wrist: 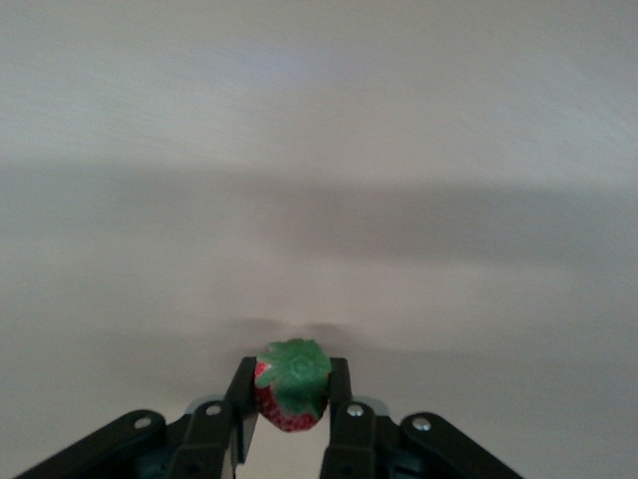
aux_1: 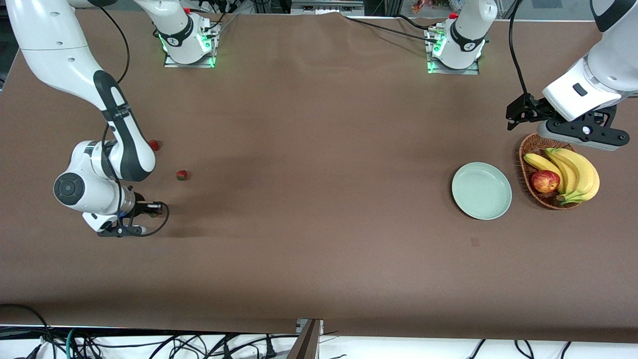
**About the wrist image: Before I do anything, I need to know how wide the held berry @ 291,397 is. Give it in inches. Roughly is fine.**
1 inch

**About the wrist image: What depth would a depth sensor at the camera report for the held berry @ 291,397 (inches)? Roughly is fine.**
5 inches

